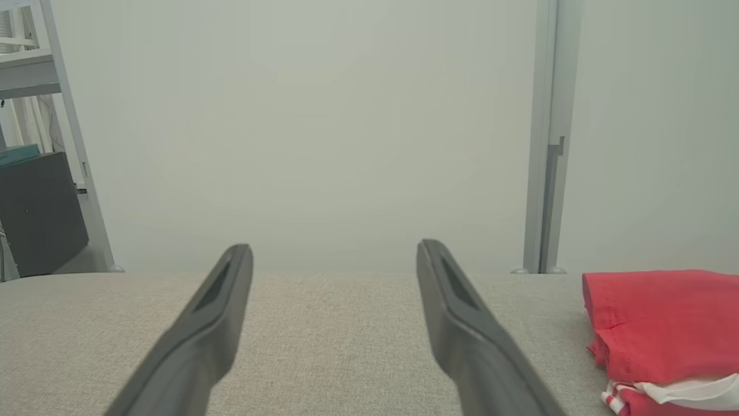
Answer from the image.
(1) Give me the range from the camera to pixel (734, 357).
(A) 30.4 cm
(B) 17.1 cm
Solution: A
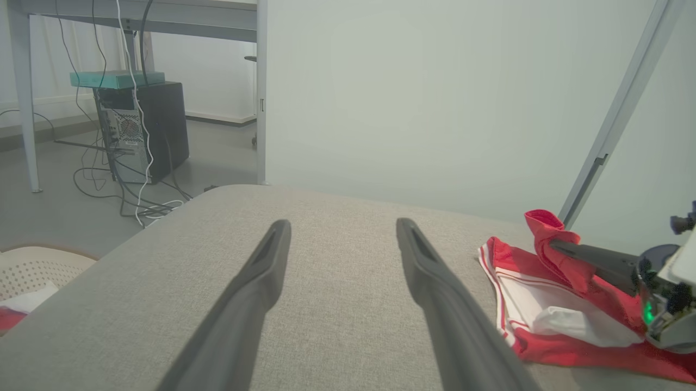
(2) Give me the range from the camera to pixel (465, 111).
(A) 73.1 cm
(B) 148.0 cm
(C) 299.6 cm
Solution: A
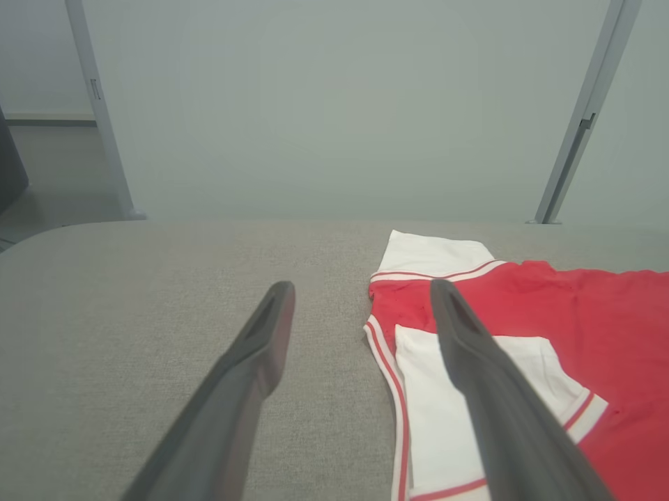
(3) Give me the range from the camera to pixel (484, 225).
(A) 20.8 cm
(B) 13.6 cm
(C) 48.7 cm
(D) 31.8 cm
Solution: C
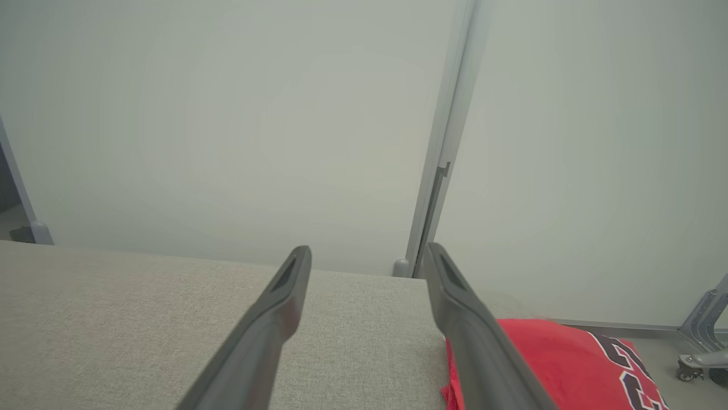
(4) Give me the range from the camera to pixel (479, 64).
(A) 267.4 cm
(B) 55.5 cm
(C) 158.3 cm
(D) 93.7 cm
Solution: B
